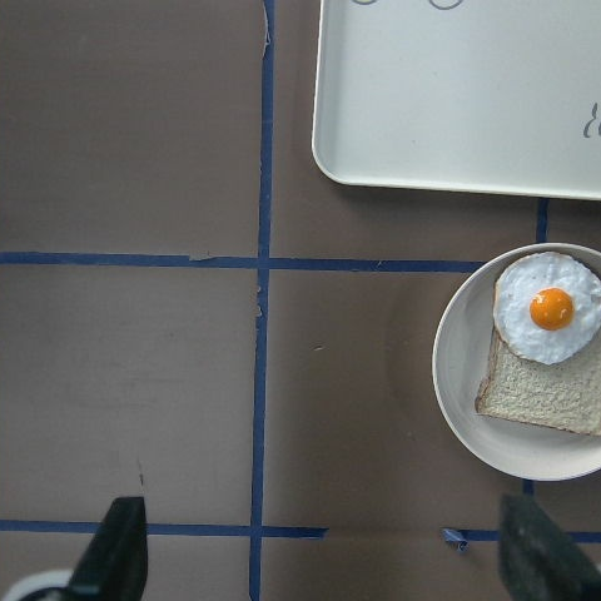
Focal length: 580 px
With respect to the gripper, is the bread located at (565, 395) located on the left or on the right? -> right
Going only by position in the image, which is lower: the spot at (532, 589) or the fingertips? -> the spot at (532, 589)
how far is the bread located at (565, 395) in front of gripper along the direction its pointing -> roughly 328 millimetres
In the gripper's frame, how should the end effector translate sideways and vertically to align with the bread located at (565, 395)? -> right: 237 millimetres / down: 57 millimetres
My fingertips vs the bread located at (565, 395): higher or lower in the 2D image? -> lower
